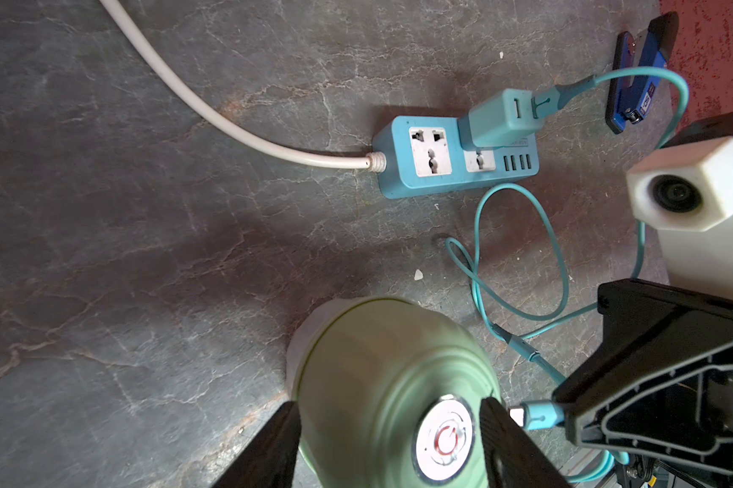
The blue power strip is located 16 cm from the end effector's fingertips.
